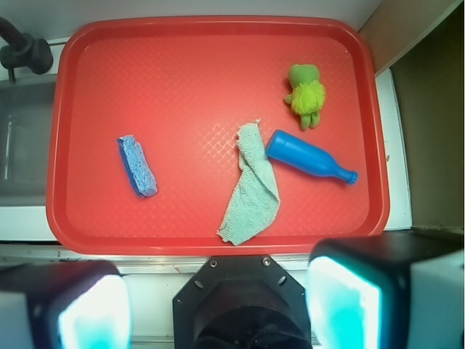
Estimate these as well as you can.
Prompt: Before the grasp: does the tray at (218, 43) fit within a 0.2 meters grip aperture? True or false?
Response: False

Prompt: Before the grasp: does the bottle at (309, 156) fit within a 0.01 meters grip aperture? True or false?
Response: False

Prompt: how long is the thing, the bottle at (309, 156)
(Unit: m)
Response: 0.112 meters or so.

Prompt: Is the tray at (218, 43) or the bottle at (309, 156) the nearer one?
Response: Pretty sure it's the bottle.

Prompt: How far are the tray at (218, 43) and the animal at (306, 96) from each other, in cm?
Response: Close to 13.5 centimeters.

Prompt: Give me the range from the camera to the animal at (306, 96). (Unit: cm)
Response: I'd estimate 27.4 centimeters.

